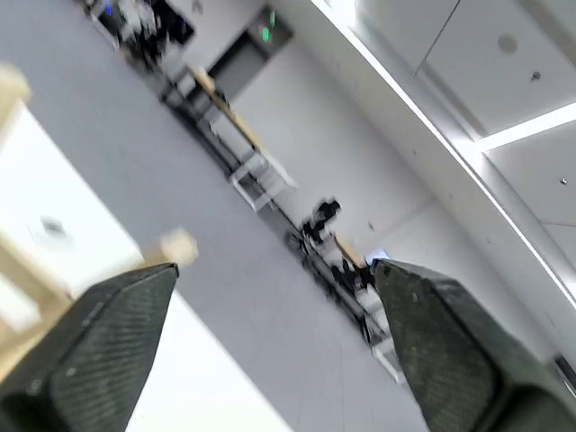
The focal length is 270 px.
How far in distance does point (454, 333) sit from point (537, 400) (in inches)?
0.67

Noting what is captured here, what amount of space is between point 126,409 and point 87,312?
2.9 centimetres

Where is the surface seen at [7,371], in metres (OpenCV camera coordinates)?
(-0.243, 0.118, 0.232)

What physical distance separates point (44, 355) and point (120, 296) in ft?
0.06

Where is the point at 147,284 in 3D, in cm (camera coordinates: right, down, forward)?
(-4.0, 1.4, 7.8)

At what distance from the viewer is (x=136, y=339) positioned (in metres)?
0.07

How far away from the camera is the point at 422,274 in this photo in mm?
74

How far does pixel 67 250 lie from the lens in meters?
0.38

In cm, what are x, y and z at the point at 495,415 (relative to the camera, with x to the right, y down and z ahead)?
(3.9, 3.3, 5.0)

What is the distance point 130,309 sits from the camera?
0.229 ft

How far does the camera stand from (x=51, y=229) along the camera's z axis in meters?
0.39

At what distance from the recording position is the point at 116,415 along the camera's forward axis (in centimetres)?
6.4

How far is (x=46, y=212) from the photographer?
0.40 meters

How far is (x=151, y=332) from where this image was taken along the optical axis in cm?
8.2

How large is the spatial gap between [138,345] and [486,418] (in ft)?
0.27

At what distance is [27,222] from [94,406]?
437mm

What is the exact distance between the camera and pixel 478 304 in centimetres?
6.3
